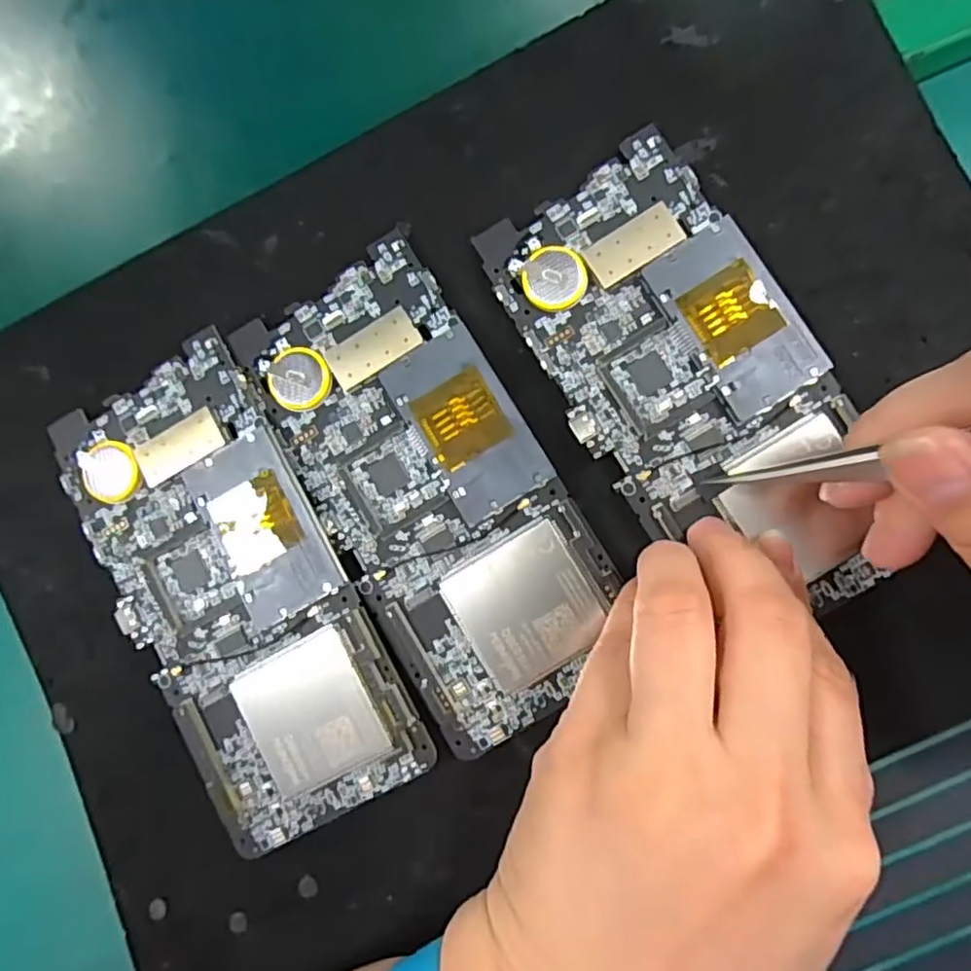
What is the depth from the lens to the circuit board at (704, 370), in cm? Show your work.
Edges: (567, 197), (840, 605)
True size across the view ≈ 15.3 cm
Size in pixels = √((840 − 567)² + (605 − 197)²) = 491 px
Focal length ≈ 640 px
Distance from the camera = focal length × true size / size in pixels = 640 × 15.3 / 491 = 19.9 cm
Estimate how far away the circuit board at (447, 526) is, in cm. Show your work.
Edges: (312, 300), (559, 707)
True size across the view ≈ 15.0 cm
Size in pixels = √((559 − 312)² + (707 − 300)²) = 476 px
Distance from the camera = focal length × true size / size in pixels = 640 × 15.0 / 476 = 20.2 cm
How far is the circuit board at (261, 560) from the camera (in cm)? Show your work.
Edges: (122, 393), (336, 819)
True size across the view ≈ 15.2 cm
Size in pixels = √((336 − 122)² + (819 − 393)²) = 477 px
Distance from the camera = focal length × true size / size in pixels = 640 × 15.2 / 477 = 20.4 cm
